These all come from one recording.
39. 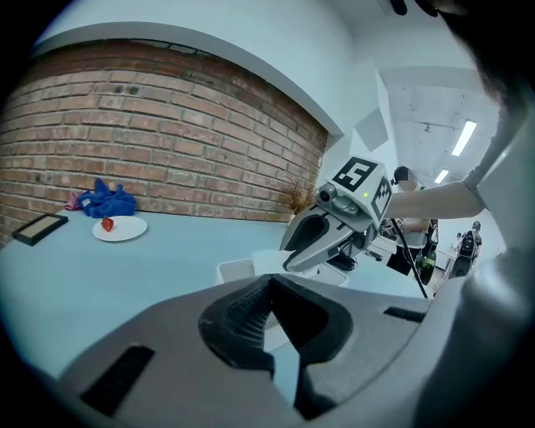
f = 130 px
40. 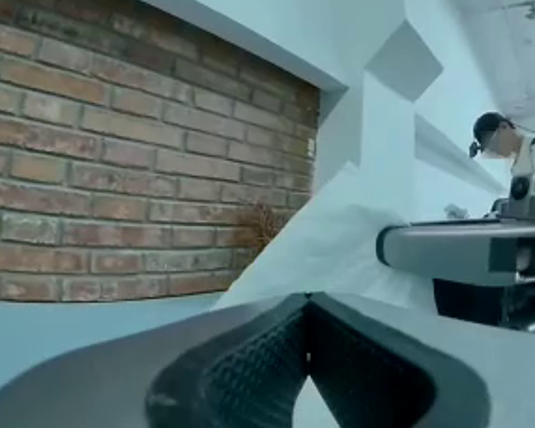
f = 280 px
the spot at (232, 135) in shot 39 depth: 47 cm
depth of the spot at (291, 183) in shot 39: 74 cm
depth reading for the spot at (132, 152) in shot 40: 60 cm
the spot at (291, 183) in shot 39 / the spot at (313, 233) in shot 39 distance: 57 cm
